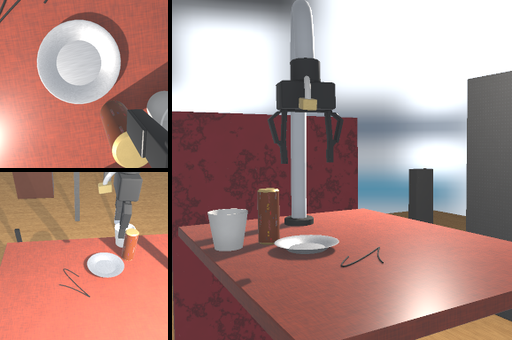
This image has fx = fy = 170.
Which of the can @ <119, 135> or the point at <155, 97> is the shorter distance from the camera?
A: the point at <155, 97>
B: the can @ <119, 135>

B

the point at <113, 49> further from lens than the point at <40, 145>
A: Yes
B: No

B

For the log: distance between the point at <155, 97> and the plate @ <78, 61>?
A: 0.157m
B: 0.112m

A

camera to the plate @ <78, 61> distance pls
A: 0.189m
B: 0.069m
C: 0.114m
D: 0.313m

D

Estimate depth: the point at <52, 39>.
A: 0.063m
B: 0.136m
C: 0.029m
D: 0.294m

D

